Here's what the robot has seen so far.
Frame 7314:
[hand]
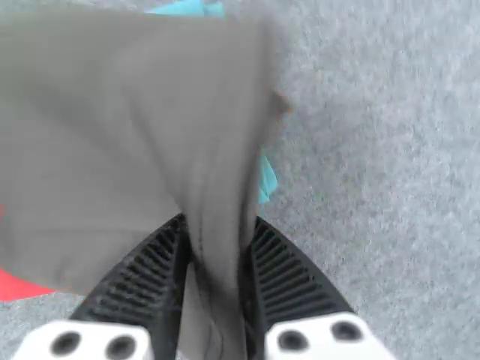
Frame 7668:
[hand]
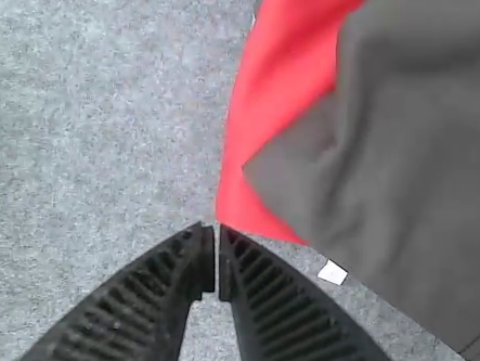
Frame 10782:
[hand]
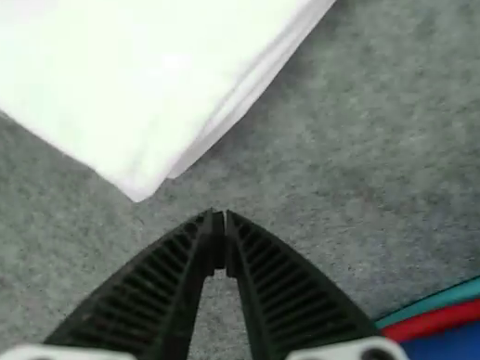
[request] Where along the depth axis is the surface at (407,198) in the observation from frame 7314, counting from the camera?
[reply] Around 26.2 cm
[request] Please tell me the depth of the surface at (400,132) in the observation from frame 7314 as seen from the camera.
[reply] Around 25.9 cm
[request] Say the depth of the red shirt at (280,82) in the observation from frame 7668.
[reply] Around 21.7 cm
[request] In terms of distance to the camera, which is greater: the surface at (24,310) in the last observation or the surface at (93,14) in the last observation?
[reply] The surface at (24,310) in the last observation
